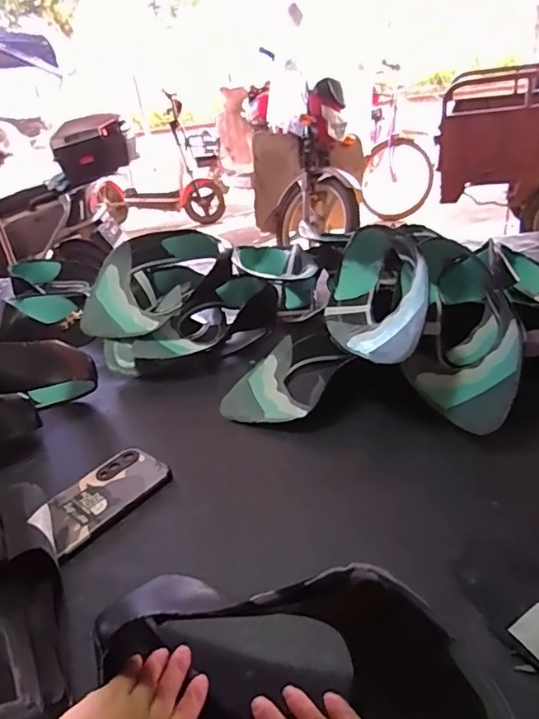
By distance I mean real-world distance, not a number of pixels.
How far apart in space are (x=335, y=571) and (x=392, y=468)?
22.6 cm

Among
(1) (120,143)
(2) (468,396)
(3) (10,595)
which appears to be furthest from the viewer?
(1) (120,143)

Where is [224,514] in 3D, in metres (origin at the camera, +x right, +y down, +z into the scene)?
(-0.045, 0.155, 0.523)

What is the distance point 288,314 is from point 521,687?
0.63m

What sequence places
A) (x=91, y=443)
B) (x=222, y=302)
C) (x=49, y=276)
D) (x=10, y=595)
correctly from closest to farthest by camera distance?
(x=10, y=595) < (x=91, y=443) < (x=222, y=302) < (x=49, y=276)

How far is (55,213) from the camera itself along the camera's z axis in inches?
101.16

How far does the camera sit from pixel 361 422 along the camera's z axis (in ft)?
2.00

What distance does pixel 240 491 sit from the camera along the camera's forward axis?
1.806ft

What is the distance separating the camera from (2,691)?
37.8 cm

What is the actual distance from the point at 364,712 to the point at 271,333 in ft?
1.87

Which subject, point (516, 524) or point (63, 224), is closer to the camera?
point (516, 524)

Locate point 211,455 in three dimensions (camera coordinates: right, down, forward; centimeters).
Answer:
(-6.7, 11.1, 61.0)

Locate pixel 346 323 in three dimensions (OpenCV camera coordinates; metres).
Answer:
(0.103, -0.048, 0.703)

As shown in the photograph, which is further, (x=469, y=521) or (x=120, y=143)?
(x=120, y=143)

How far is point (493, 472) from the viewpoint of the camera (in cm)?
53.6

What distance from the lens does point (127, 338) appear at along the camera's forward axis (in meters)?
0.78

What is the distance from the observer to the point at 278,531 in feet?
1.62

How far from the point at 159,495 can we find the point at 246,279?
43.0 cm

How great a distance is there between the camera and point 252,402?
0.67m

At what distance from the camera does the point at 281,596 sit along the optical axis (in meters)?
0.33

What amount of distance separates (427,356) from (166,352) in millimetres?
366

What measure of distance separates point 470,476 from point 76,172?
247.3cm

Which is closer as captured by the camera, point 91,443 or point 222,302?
point 91,443
